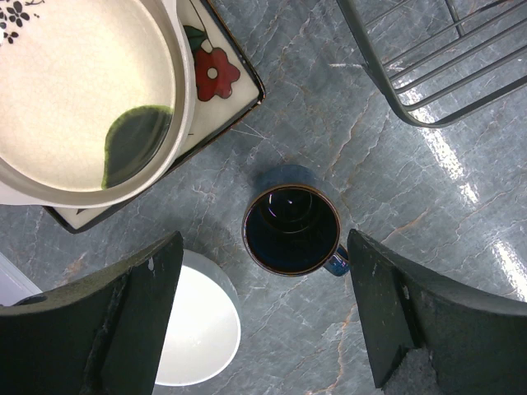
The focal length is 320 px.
Operator: To grab the cream bowl at column 82, row 99, should the gripper move toward the left or right side of the image?
Robot: Left
Operator: In an upside-down mirrored copy of this picture, flipped only top to bottom, which half holds the part of the cream bowl at column 82, row 99: right or left?
Robot: Left
